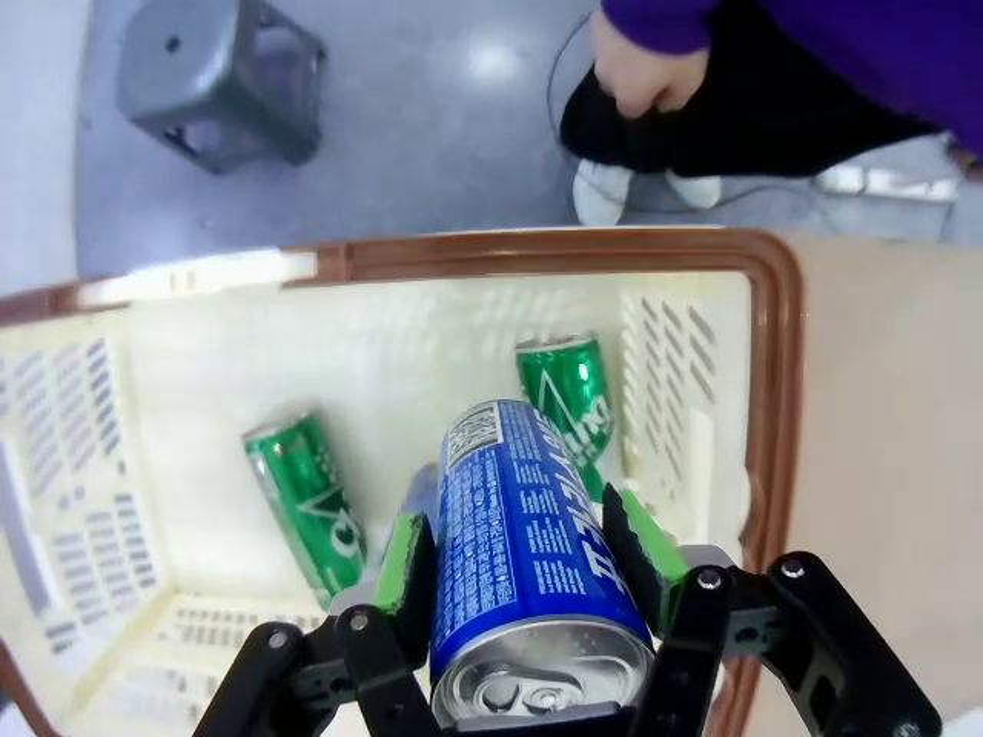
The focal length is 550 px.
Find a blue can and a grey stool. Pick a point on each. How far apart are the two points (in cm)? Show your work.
Blue can: pixel (521, 570), depth ≈ 11.4 cm
Grey stool: pixel (223, 79), depth ≈ 76.2 cm
Offset across the image ≈ 75.2 cm
Depth offset = 76.2 − 11.4 = 64.8 cm
Distance = √(offset across the image² + depth offset²) = √(75.2² + 64.8²) = 99.3 cm
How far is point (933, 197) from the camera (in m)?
1.166
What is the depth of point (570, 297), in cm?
35.0
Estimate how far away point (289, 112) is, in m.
1.030
